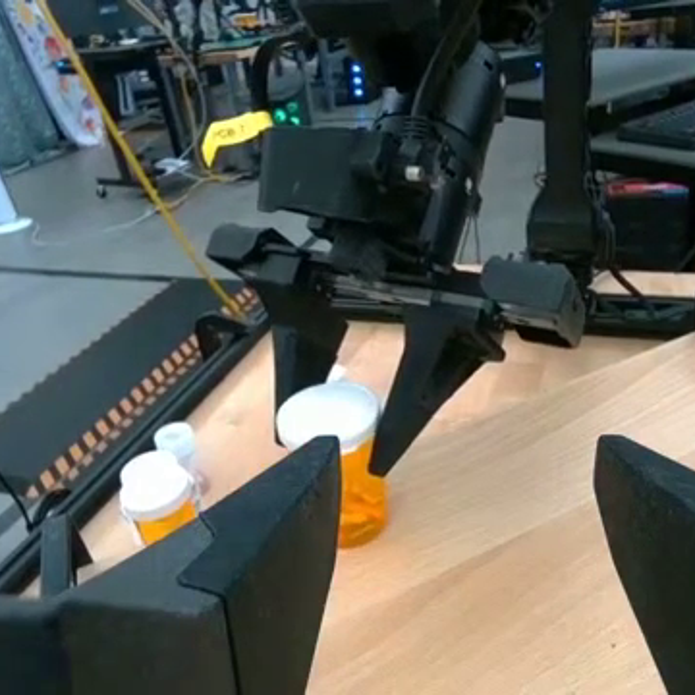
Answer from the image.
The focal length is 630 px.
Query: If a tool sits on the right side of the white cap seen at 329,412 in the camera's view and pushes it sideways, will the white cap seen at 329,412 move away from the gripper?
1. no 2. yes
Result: 2.
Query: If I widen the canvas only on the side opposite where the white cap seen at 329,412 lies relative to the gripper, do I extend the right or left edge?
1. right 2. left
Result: 1.
